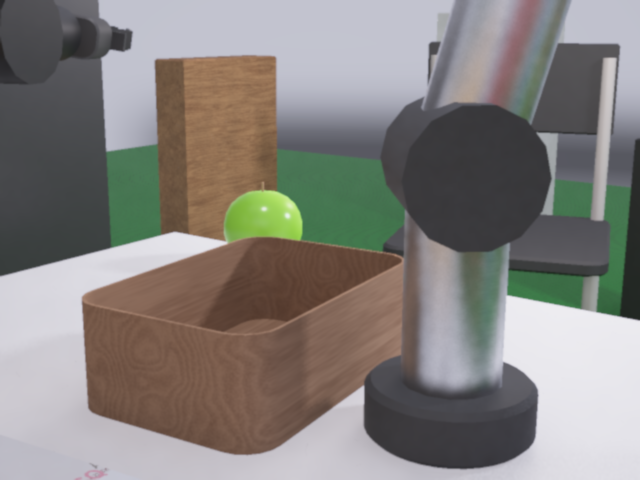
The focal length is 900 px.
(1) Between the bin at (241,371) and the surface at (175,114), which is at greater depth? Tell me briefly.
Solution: Probably the surface at (175,114).
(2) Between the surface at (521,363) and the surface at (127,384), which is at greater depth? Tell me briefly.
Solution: Probably the surface at (521,363).
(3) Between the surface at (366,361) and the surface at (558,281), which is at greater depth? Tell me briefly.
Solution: Probably the surface at (558,281).
